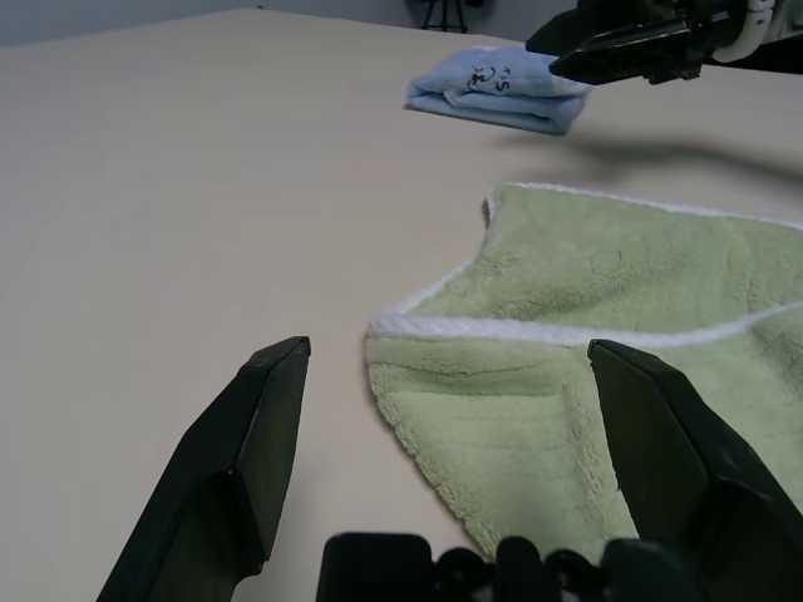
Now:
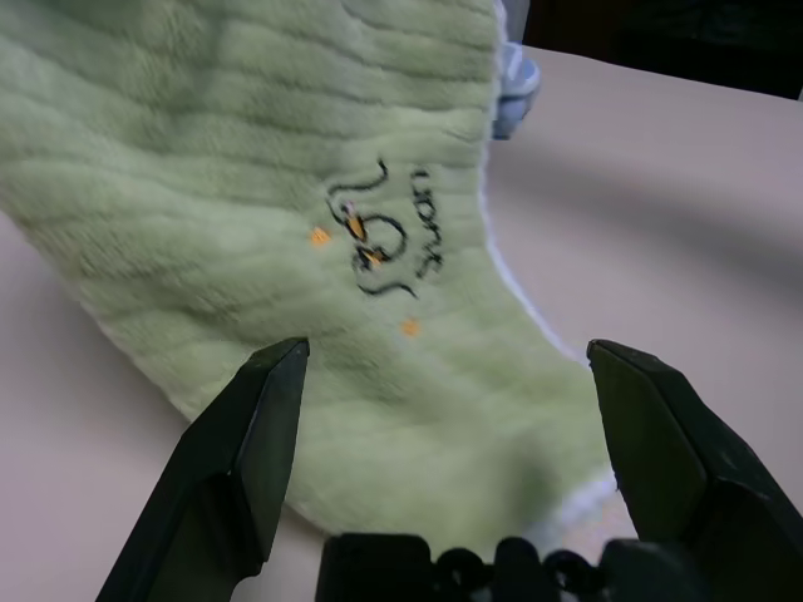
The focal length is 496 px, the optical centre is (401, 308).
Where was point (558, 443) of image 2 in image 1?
hidden
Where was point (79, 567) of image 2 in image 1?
hidden
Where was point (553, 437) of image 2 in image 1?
hidden
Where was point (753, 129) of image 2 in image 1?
out of view
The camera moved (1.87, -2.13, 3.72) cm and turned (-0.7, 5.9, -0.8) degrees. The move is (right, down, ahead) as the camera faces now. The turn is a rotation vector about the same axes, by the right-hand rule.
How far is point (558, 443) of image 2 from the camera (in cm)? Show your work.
Match in image 1: hidden, so can't triangulate
Depth by eye ≈ 17.4 cm
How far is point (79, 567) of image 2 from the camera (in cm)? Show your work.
Match in image 1: hidden, so can't triangulate
Depth by eye ≈ 12.4 cm
